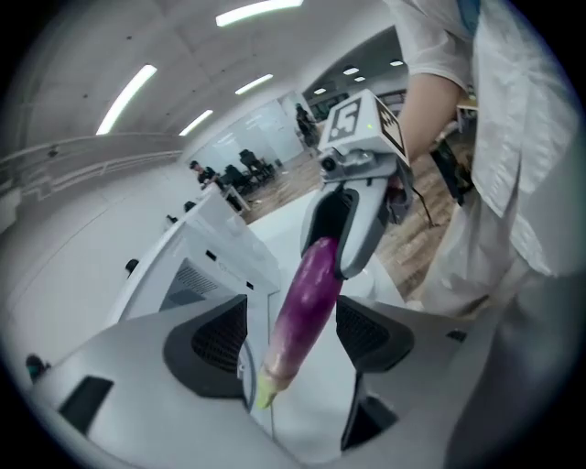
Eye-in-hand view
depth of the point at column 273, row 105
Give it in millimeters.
3877 mm.
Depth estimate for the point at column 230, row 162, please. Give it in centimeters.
447.8 cm.
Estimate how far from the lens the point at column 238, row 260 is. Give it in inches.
9.8 in.
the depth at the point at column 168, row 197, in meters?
2.908 m.
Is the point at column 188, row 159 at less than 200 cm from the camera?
No.
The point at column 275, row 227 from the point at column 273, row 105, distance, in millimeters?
5579 mm.
